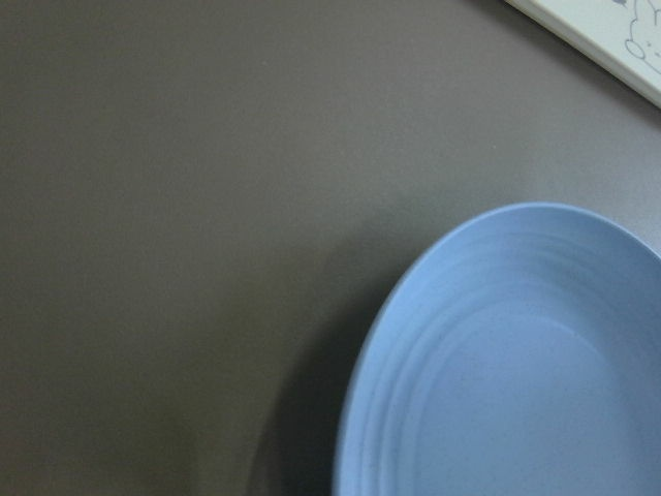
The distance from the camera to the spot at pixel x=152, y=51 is 18.4 centimeters.
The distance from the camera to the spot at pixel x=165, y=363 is 15.9 centimeters.
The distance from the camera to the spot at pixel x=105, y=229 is 16.2 centimeters.
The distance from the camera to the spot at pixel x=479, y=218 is 19.5 centimeters.
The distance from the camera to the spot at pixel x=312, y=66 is 21.3 centimeters.
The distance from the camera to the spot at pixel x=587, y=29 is 30.4 centimeters.
